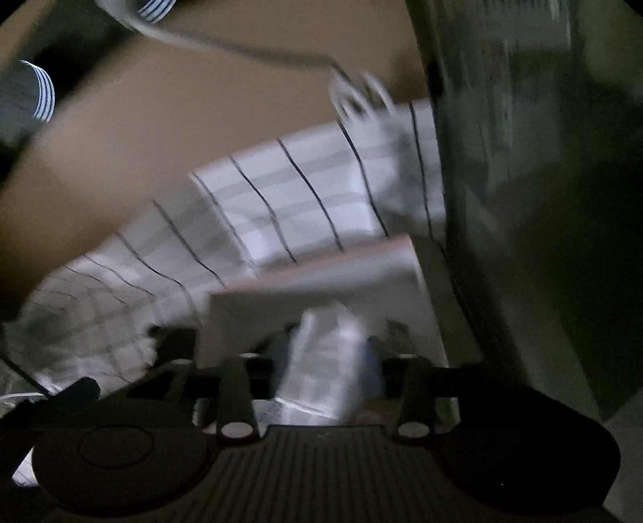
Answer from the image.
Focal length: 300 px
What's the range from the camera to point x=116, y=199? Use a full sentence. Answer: The distance between the camera and point x=116, y=199 comes out to 23.0 cm.
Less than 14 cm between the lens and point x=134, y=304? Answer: No.
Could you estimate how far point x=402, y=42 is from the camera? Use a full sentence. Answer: The distance from the camera to point x=402, y=42 is 16.4 cm.
